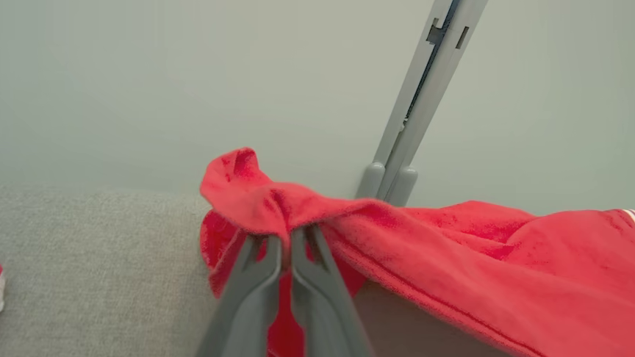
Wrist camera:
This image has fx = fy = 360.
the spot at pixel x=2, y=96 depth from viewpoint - 19.7 inches
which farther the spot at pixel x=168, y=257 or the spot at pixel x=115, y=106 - the spot at pixel x=115, y=106
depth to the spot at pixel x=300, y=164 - 26.9 inches
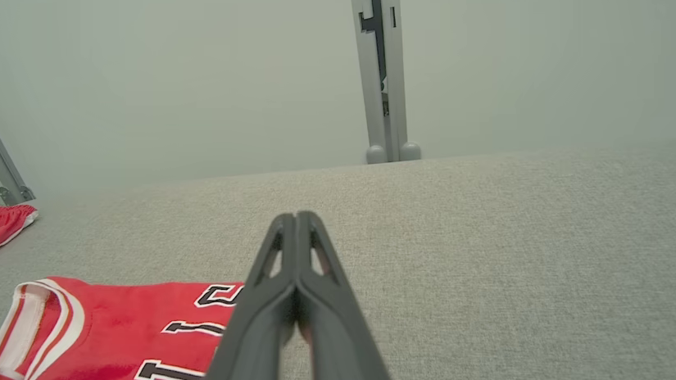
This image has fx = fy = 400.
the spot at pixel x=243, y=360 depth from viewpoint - 2.5 inches
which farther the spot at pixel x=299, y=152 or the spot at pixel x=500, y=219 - the spot at pixel x=299, y=152
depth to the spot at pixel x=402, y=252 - 13.0 inches
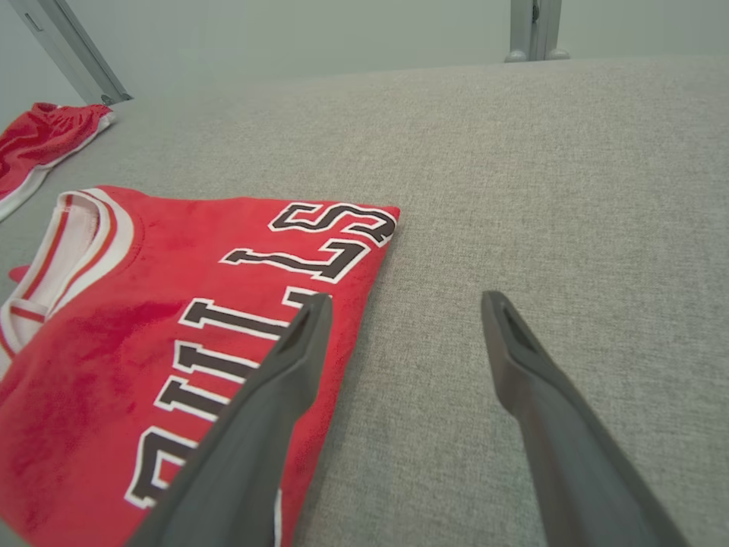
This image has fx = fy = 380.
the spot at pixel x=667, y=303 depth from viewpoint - 5.8 inches
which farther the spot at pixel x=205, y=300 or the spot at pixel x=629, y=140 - the spot at pixel x=629, y=140
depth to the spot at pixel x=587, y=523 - 2.1 inches
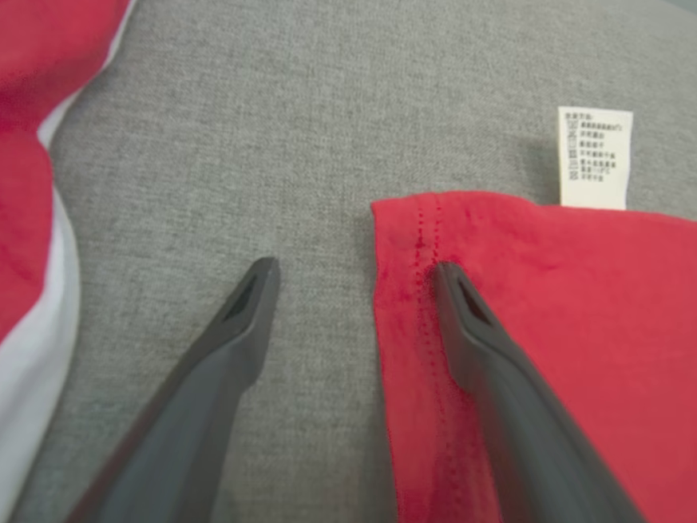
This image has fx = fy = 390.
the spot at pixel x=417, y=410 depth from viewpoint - 3.8 inches
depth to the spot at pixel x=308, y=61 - 4.9 inches
